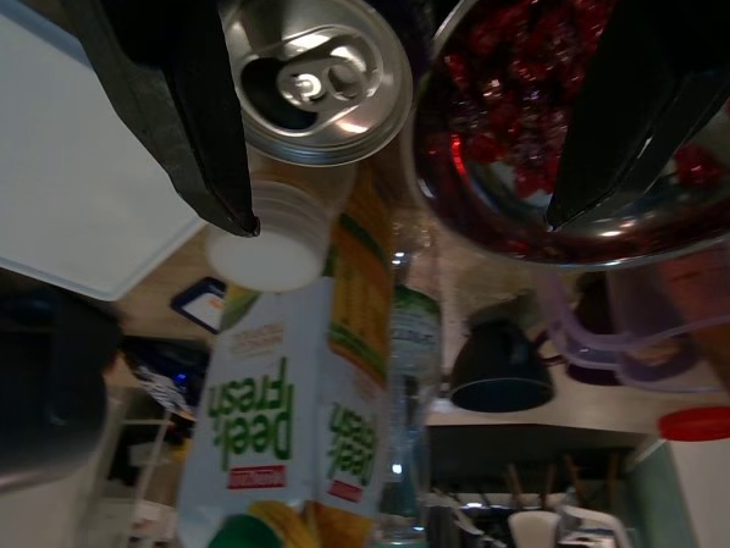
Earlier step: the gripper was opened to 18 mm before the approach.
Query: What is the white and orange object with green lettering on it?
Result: It is a Peel Fresh juice carton.
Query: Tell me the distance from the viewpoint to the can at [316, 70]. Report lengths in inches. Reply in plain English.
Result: I'd say 5.4 inches.
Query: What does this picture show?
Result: A cluttered surface seen from a gripper's camera, with an opened can, a bowl of red pieces, a juice carton, bottles and mugs.
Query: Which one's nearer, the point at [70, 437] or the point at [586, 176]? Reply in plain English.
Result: The point at [586, 176], I think.
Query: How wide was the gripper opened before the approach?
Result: 18 mm
